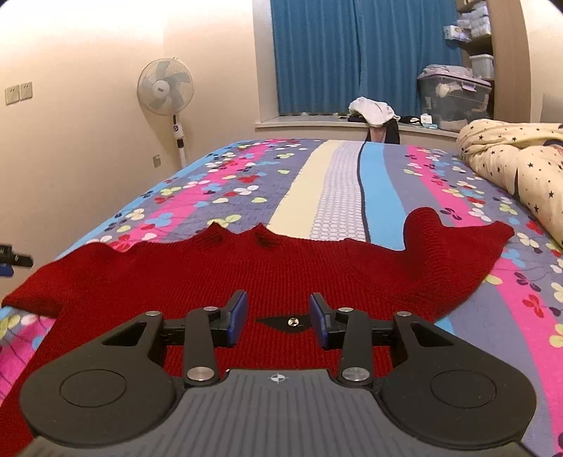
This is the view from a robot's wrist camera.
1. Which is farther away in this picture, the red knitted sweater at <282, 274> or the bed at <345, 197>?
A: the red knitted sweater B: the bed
B
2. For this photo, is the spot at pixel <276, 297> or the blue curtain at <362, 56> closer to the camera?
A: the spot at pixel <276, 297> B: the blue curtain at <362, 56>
A
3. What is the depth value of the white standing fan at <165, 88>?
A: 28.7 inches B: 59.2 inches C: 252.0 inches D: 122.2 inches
B
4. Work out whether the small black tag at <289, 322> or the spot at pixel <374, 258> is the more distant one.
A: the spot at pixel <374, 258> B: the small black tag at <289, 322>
A
